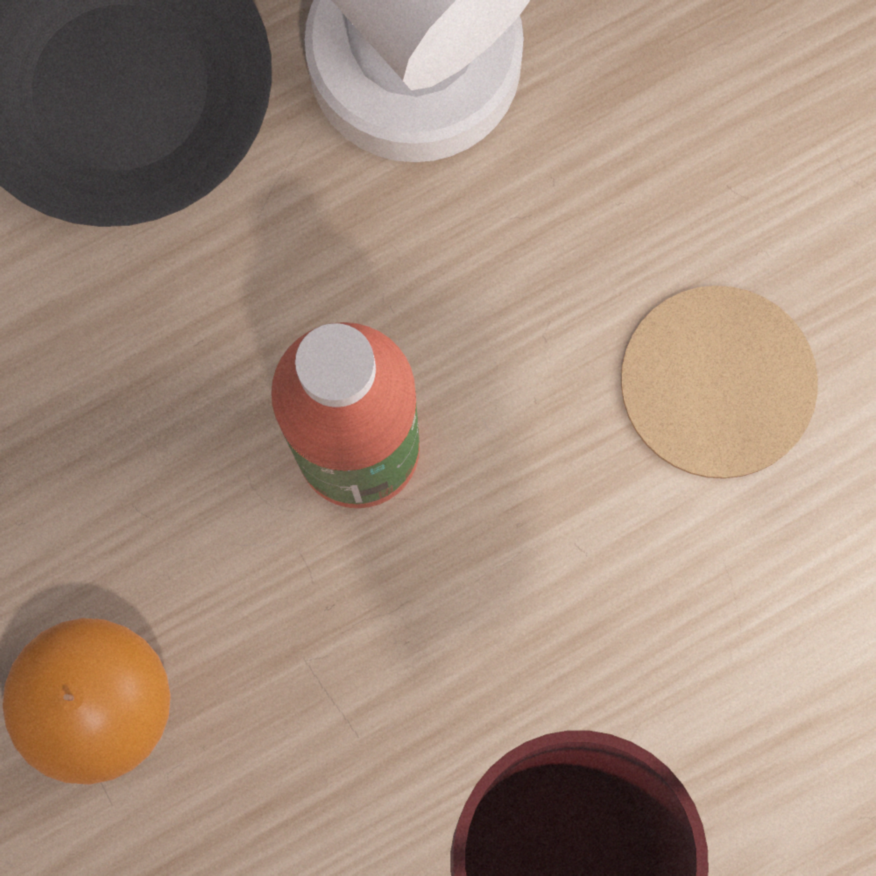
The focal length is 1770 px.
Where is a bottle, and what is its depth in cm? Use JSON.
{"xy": [349, 413], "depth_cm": 69.6}
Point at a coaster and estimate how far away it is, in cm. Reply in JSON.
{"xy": [719, 382], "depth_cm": 85.6}
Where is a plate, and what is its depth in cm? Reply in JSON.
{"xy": [127, 103], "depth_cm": 88.3}
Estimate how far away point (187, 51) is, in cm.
88.8
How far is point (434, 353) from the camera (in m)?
0.863
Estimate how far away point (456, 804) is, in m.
0.824
